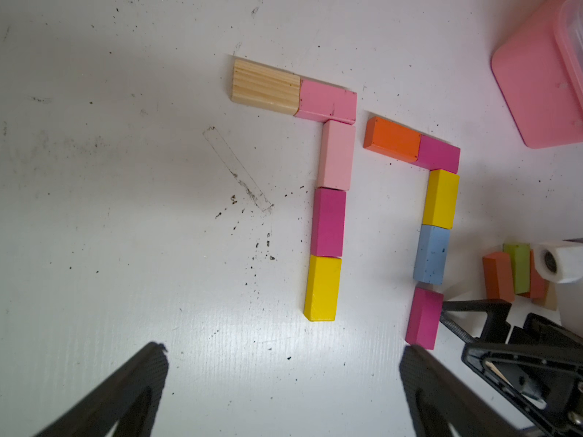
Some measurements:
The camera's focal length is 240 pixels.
what depth is the orange block seen at (392, 139) at
Measure in centimetres.
=> 25.7 centimetres
what depth is the grained plain-wood block seen at (265, 91) at
Measure in centimetres.
=> 21.3 centimetres
what depth is the surface at (509, 147) at
Measure in centimetres.
=> 33.8 centimetres
what depth is the pink block seen at (329, 102) at
Measure in centimetres.
=> 23.2 centimetres
what depth is the glossy yellow block seen at (440, 199) at
Measure in centimetres.
=> 28.0 centimetres
